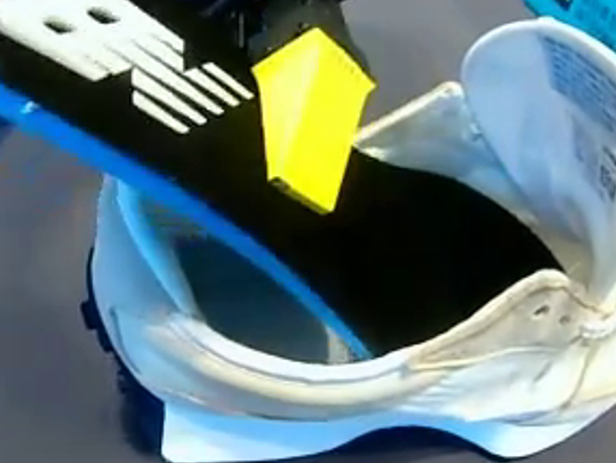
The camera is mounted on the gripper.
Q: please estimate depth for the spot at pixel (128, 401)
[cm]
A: 18.2
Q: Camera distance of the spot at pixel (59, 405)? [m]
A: 0.177
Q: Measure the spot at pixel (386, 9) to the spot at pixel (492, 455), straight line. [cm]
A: 45.0
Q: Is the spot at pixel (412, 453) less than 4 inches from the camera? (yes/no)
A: No
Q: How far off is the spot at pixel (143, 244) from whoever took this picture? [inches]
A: 4.0
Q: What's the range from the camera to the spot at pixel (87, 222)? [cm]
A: 24.5
